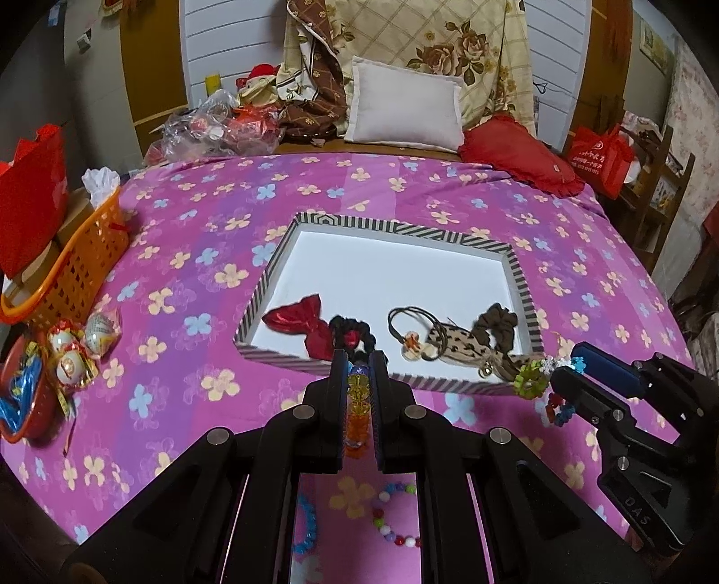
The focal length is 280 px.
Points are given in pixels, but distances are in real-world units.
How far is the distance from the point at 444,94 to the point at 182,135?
34.87 inches

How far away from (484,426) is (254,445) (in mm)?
249

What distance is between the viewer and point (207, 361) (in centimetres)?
27.1

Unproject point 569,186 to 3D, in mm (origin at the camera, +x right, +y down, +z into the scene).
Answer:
(636, -320, 594)

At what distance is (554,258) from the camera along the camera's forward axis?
41.2 cm

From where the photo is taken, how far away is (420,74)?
75.5 centimetres

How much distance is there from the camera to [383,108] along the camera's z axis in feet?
2.482

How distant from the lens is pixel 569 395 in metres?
0.107

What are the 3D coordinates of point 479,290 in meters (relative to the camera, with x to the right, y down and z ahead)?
(0.168, -0.004, 0.350)

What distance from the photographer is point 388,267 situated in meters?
0.369

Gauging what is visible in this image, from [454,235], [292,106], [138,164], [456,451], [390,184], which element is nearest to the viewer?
[456,451]

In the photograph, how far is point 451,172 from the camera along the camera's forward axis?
57.7 centimetres

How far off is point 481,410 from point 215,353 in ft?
0.961

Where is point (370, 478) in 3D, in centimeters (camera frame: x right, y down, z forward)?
(1.3, 16.3, 20.5)

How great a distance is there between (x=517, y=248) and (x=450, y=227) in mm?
128

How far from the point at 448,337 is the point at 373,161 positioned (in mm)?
484

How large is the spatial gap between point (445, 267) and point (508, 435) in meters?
0.331

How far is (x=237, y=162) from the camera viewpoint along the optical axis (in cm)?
61.8

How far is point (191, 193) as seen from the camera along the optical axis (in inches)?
20.00

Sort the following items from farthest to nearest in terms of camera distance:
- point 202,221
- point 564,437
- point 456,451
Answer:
1. point 202,221
2. point 564,437
3. point 456,451

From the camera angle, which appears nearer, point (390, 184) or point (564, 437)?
point (564, 437)

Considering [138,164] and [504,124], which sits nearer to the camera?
[504,124]
